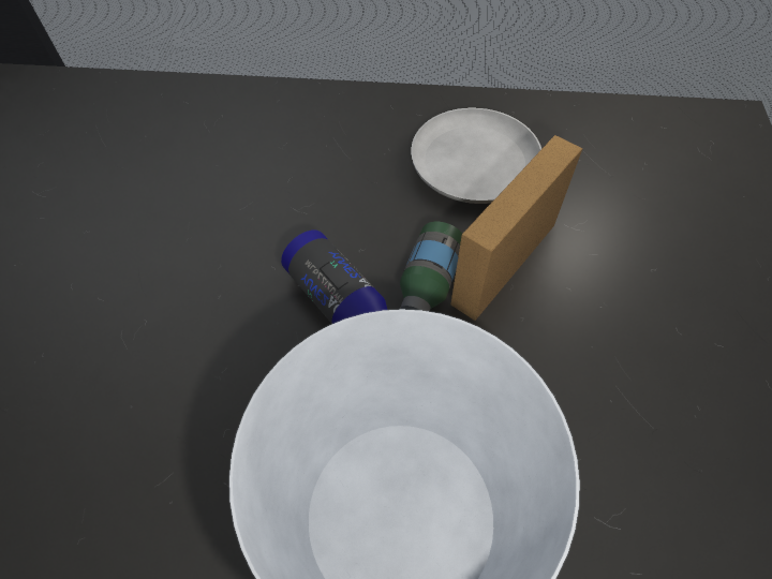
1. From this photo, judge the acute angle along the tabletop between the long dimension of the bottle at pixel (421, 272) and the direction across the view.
about 70°
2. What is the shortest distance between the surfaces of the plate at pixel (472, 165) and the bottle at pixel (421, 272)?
about 69 mm
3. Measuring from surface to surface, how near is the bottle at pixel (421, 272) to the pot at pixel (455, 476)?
about 101 mm
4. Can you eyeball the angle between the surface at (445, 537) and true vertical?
about 90°
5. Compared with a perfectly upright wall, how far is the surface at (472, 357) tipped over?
about 6°
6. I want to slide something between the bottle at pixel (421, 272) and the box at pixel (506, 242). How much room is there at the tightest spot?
about 5 mm
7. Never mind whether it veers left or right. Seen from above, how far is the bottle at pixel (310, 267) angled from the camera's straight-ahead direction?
about 38°
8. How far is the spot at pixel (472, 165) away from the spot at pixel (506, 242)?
about 232 mm
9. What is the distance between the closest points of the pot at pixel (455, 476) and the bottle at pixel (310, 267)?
about 53 mm
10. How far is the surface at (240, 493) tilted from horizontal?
about 86°
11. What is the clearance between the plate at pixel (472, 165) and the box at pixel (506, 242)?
about 23 mm
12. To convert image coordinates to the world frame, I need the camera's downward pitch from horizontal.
about 57°
